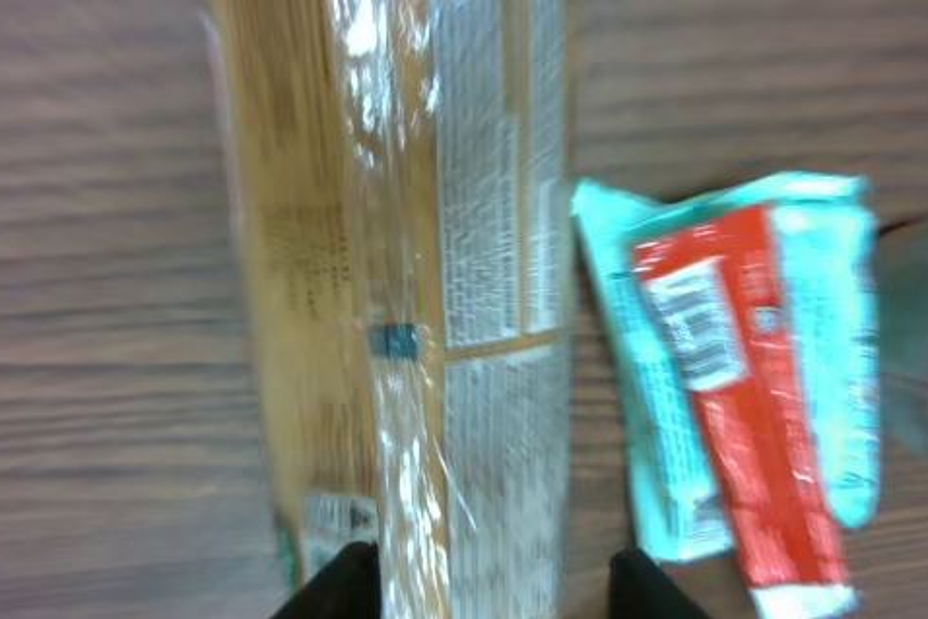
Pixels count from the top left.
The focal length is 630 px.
<question>left or right to line up w/ the packet at [707, 270]?</question>
<answer>Right</answer>
<question>how far forward along the gripper's pointing direction is the packet at [707, 270] relative to the finger tips
Measure in cm. A rough figure will do.</question>
<answer>7 centimetres</answer>
<question>Which one, up or down in the camera frame, makes the tool point straight at the packet at [707, 270]?</question>
<answer>Up</answer>
